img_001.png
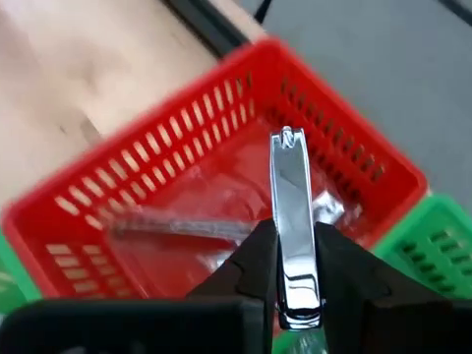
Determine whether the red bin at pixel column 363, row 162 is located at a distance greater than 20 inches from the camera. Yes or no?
no
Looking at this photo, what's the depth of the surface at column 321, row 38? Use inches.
52 inches
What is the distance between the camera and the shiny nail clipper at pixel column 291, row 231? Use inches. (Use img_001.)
4 inches
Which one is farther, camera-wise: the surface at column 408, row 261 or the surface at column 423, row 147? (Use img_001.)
the surface at column 423, row 147
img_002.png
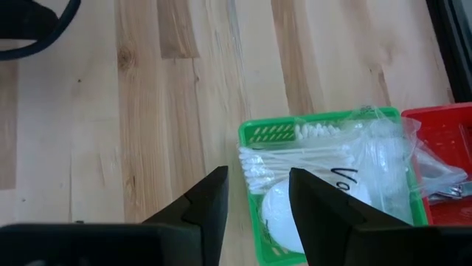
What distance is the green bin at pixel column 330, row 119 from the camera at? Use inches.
8 inches
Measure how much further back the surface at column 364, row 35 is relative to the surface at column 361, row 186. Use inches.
5 inches
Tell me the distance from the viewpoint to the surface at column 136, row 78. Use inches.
10 inches
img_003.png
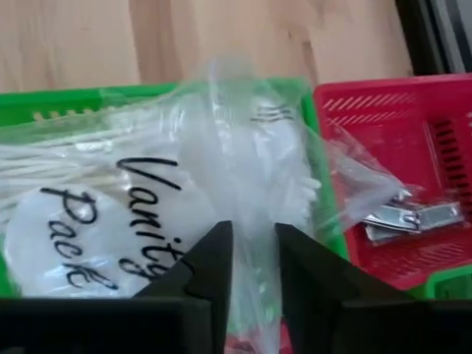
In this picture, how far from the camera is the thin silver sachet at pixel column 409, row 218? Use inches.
9 inches
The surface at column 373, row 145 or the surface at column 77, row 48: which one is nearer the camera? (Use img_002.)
the surface at column 373, row 145
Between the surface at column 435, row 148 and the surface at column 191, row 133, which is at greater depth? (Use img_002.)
the surface at column 435, row 148
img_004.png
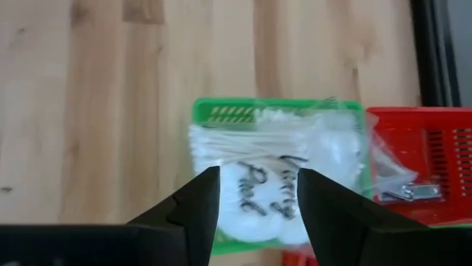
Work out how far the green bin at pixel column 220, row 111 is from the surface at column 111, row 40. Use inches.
5 inches
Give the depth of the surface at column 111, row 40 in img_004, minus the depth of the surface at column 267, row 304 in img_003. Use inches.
4 inches
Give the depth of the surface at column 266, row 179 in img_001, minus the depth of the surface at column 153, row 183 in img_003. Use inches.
4 inches
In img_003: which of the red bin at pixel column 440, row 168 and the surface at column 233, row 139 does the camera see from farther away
the red bin at pixel column 440, row 168
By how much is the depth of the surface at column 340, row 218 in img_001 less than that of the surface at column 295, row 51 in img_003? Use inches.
3 inches
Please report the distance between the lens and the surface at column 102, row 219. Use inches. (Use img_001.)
7 inches
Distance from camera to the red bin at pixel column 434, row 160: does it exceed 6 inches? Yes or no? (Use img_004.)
yes
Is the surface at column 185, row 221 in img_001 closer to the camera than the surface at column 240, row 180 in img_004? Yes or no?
no
